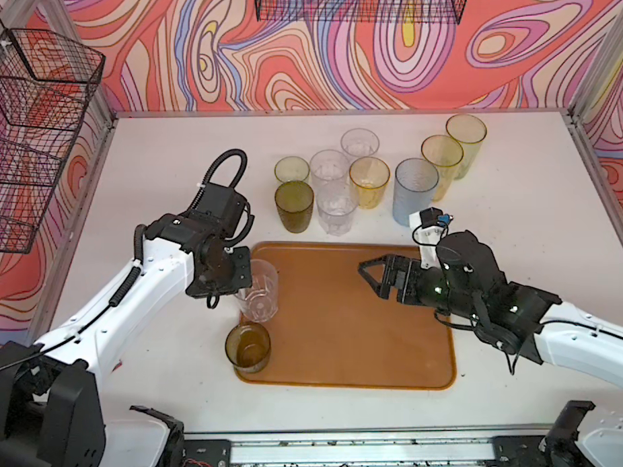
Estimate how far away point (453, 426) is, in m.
0.803
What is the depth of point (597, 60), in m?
1.160
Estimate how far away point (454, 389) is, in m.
0.821
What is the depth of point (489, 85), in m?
1.219
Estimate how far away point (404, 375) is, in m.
0.834
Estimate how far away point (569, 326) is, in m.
0.556
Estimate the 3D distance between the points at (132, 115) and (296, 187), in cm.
54.6
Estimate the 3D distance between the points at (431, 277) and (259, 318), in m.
0.336
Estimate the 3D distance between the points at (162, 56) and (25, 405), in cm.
83.7
